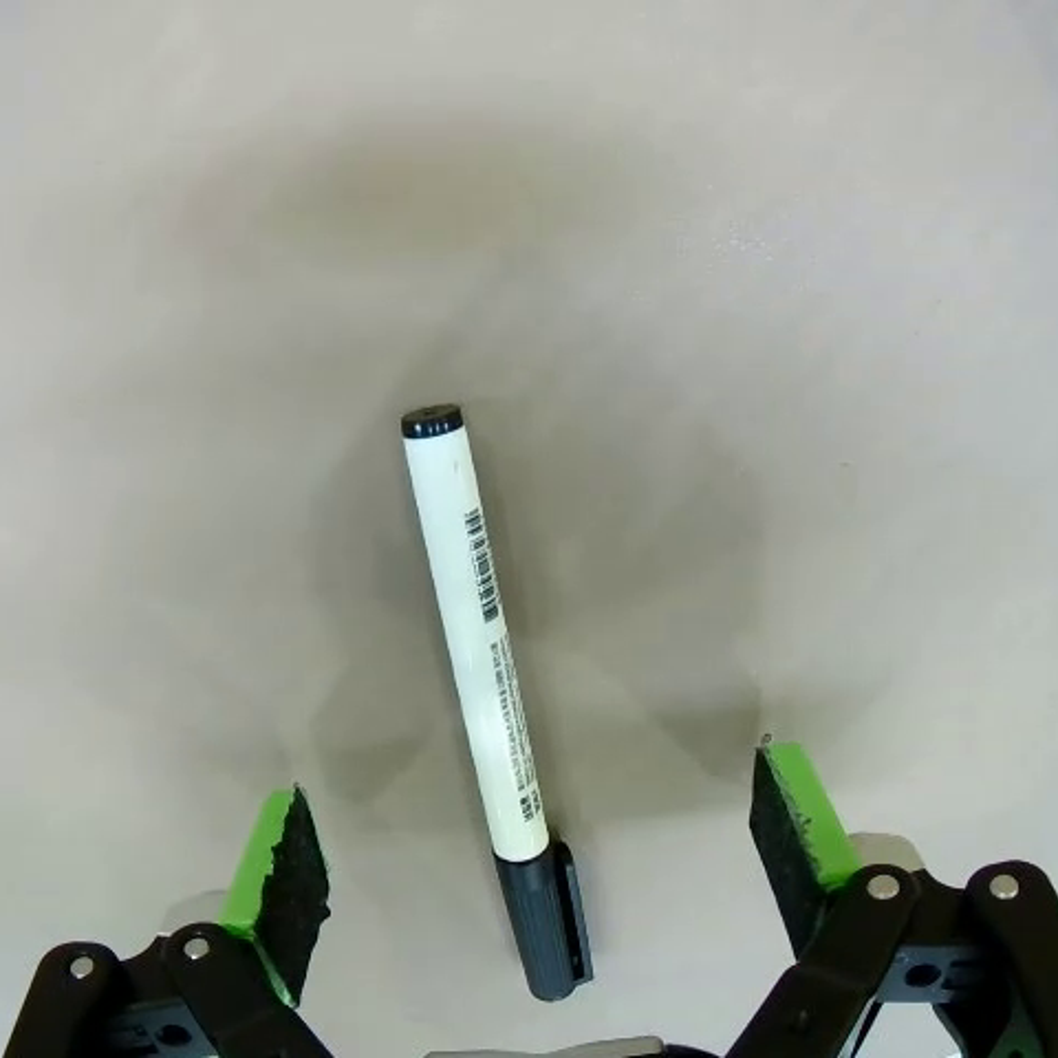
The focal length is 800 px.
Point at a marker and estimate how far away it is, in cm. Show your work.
Location: (534, 860)
Edges: (462, 710), (520, 696)
Apparent span = √((520 − 462)² + (710 − 696)²) = 60 px
True span ≈ 1.1 cm
Depth = focal length × true span / apparent span = 800 × 1.1 / 60 = 14.7 cm
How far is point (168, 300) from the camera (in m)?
0.121
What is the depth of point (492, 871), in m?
0.164
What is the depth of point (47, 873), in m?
0.175
